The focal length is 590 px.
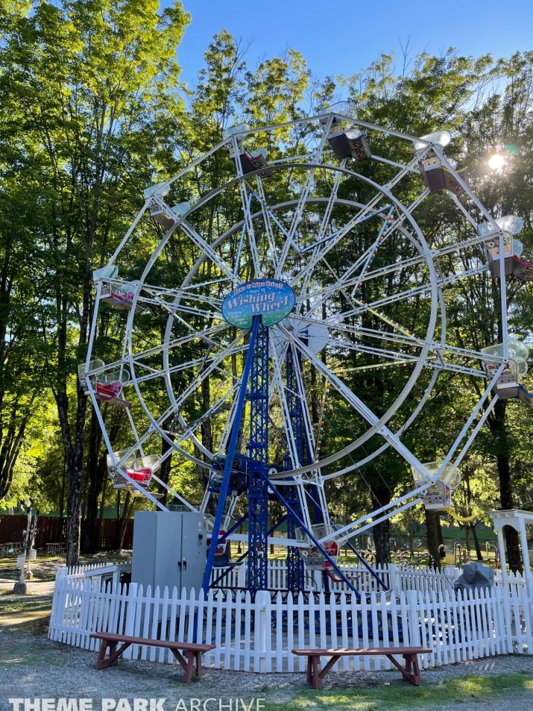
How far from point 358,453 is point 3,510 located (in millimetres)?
49307

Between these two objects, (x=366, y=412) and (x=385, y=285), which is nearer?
(x=366, y=412)

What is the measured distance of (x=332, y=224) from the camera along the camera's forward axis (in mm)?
20013

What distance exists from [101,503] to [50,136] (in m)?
21.0

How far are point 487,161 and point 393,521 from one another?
70.6ft

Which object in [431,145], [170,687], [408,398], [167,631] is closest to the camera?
[170,687]

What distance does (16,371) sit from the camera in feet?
57.5

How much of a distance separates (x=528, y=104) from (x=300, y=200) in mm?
10153

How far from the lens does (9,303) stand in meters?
17.5

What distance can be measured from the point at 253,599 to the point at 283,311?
528 centimetres

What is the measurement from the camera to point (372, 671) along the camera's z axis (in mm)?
7847

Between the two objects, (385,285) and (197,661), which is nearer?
(197,661)

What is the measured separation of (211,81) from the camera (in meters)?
19.7

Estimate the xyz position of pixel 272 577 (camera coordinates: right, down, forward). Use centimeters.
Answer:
(15, 547, 1461)

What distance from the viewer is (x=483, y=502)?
1272 inches

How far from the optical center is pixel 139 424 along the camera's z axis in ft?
91.2

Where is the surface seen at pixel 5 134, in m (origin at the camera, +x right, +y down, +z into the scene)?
(-8.07, -6.83, 18.08)

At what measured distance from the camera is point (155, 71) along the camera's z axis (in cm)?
1952

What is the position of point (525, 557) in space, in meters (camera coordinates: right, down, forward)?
(4.75, 3.70, 10.85)

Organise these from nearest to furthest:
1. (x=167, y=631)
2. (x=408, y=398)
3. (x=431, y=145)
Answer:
(x=167, y=631)
(x=431, y=145)
(x=408, y=398)

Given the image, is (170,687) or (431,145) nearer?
(170,687)

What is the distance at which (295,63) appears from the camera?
66.5 feet

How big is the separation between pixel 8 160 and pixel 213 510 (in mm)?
12517
